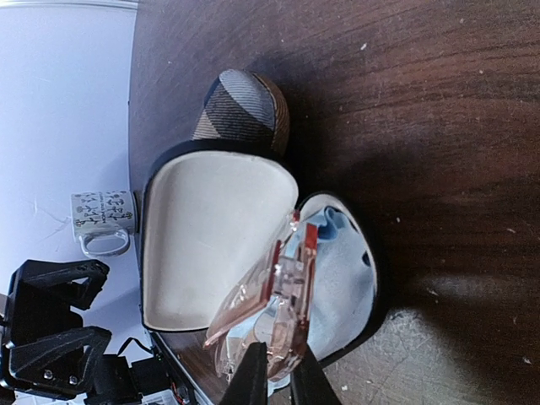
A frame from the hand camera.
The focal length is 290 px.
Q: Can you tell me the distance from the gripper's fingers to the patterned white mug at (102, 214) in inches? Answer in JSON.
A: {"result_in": 17.2}
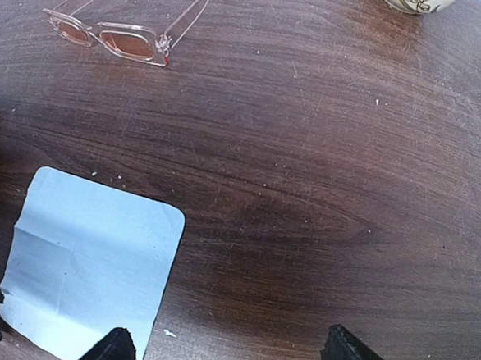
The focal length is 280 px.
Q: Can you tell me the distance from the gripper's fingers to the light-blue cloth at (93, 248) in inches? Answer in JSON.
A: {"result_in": 5.0}
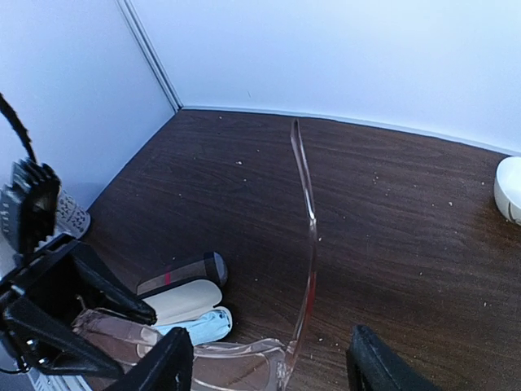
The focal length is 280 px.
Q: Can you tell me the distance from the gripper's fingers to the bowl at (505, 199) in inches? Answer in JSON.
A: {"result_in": 15.7}
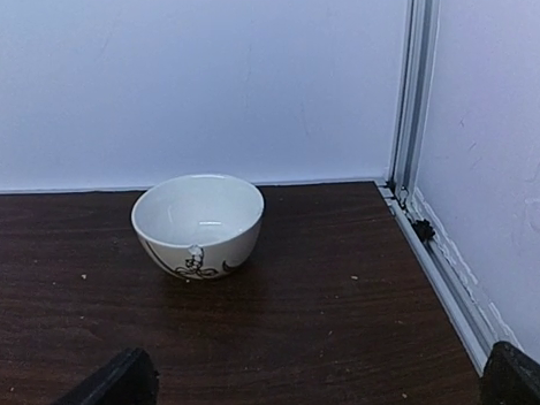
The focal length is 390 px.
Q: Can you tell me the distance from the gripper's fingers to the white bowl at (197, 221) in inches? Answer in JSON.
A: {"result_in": 11.7}
